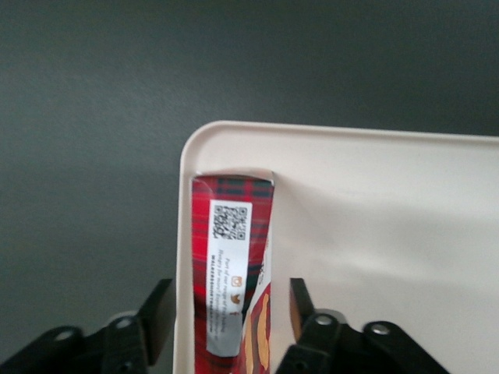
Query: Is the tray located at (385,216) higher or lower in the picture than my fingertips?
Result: higher
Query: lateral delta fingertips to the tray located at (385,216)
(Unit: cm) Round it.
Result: right: 12 cm
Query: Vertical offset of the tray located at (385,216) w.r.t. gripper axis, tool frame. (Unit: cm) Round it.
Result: up: 2 cm
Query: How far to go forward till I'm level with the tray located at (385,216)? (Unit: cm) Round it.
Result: about 8 cm
